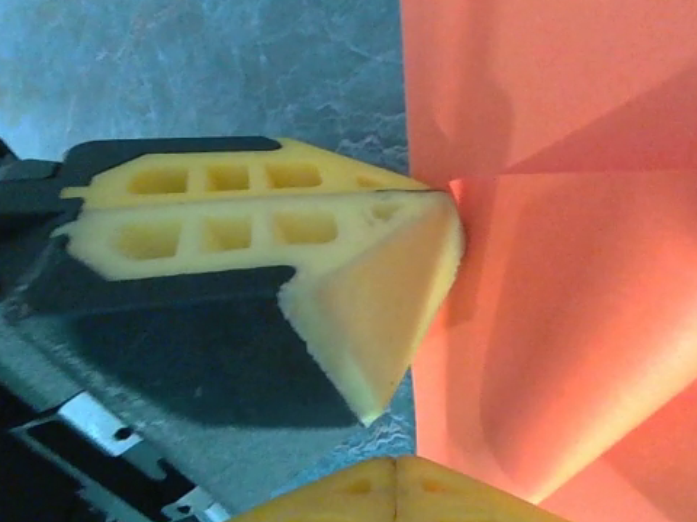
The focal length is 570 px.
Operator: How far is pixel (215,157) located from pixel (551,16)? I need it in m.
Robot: 0.065m
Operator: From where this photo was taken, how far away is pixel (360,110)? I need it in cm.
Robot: 12.5cm
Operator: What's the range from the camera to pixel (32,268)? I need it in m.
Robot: 0.085m
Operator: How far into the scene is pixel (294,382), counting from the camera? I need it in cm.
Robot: 8.8cm
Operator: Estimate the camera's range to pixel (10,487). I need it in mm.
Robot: 92mm
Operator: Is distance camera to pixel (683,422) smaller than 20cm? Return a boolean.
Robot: true
